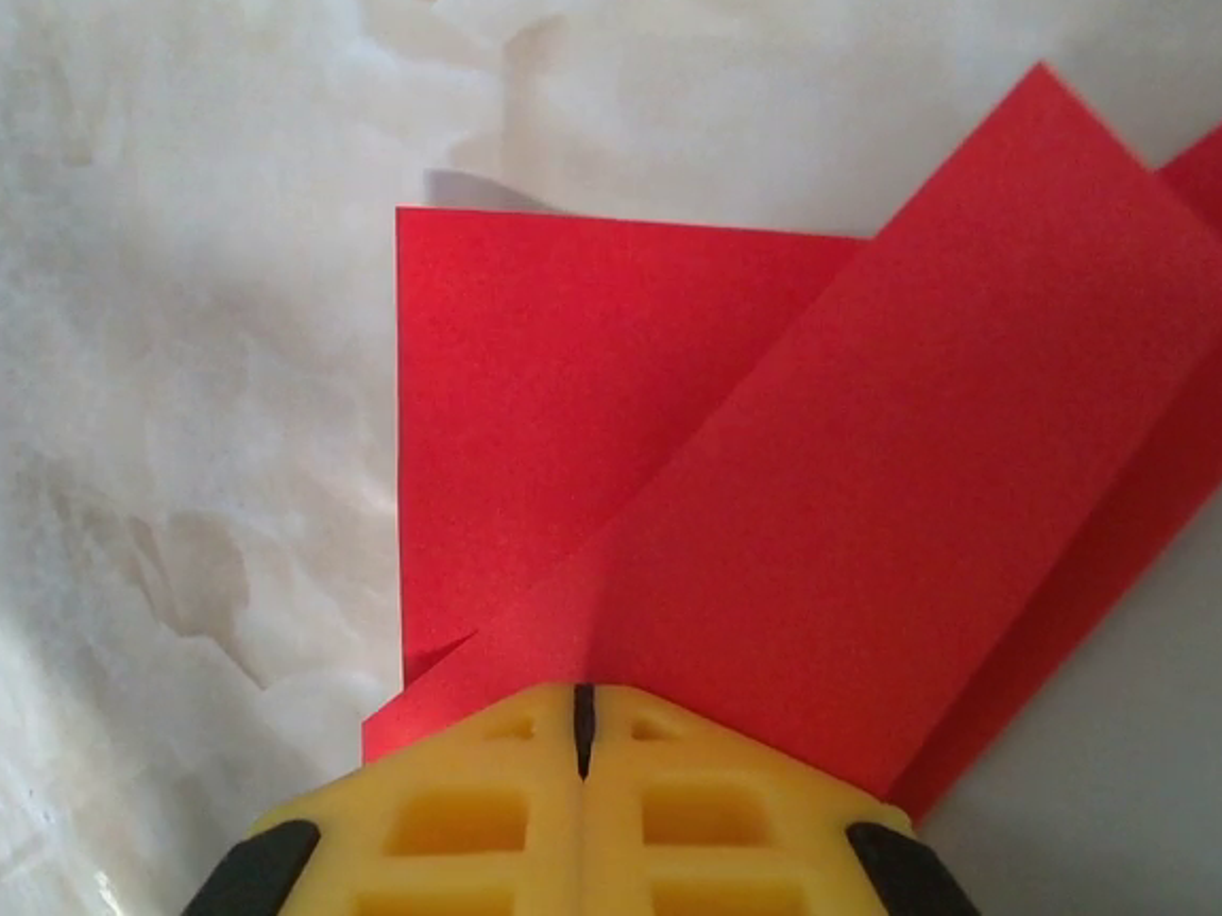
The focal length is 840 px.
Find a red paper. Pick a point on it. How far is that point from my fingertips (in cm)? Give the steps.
Where the fingertips would meet: pixel (588, 730), depth ≈ 9.3 cm
Red paper: pixel (810, 581), depth ≈ 7.4 cm
Ahead = object depth - fingertip depth = 7.4 - 9.3 = -1.9 cm
Right of the fingertips ≈ 2.0 cm
Down from the fingertips ≈ -2.1 cm
Straight-line distance = sqrt(ahead^2 + right^2 + down^2) = sqrt((-1.9)^2 + 2.0^2 + (-2.1)^2) = 3.5 cm
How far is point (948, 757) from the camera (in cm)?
7.1
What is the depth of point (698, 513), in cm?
7.9
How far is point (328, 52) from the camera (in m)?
0.103
